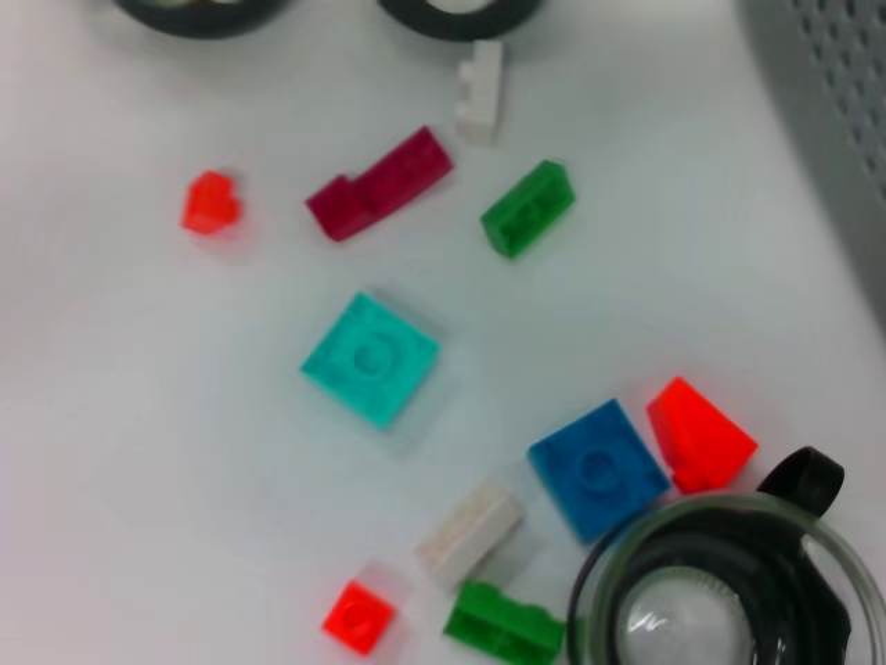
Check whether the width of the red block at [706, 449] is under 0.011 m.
Nope

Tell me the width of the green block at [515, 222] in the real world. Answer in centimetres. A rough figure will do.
Roughly 2 cm

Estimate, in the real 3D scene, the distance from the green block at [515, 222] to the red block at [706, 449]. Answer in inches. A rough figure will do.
Roughly 4 in

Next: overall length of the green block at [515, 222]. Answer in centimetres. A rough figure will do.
Roughly 3 cm

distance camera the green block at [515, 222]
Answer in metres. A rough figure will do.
Roughly 0.28 m

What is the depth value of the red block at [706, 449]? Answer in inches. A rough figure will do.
Roughly 10 in

